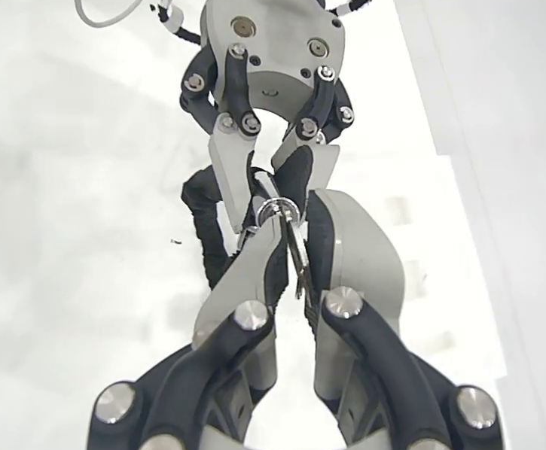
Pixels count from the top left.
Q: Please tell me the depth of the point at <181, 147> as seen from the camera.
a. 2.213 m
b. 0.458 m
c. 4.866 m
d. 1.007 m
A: b
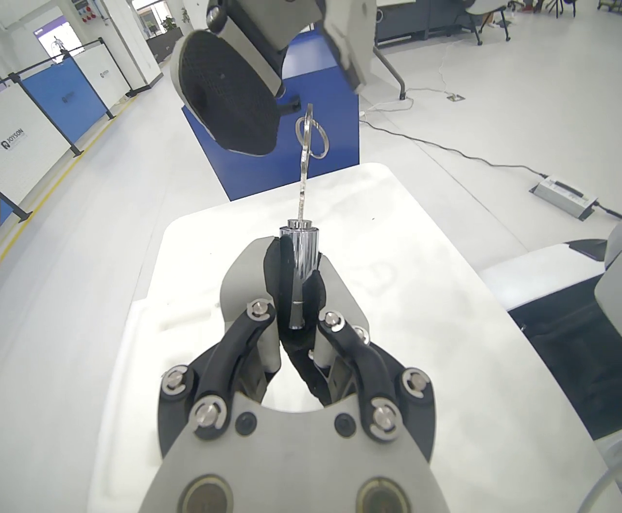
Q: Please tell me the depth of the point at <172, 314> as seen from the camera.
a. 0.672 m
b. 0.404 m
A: b
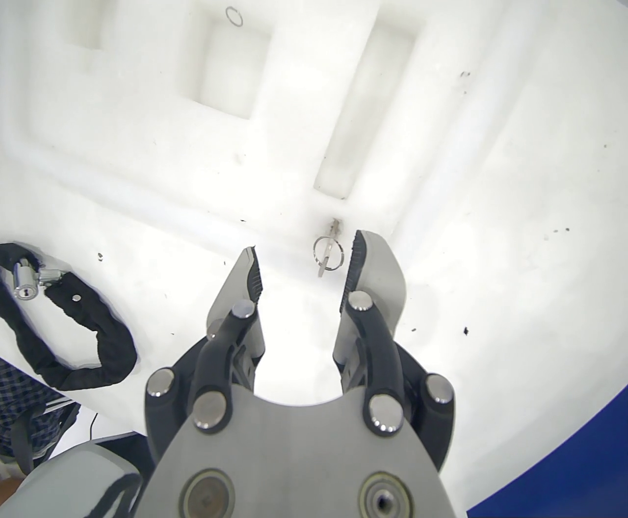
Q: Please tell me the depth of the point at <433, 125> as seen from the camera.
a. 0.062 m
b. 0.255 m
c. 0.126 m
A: c
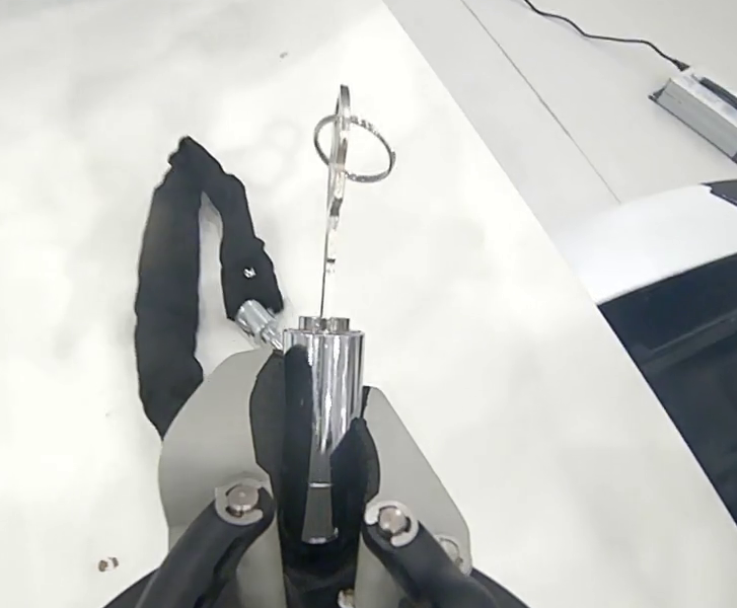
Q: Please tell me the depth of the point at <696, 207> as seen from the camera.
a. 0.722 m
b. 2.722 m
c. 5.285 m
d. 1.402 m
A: a
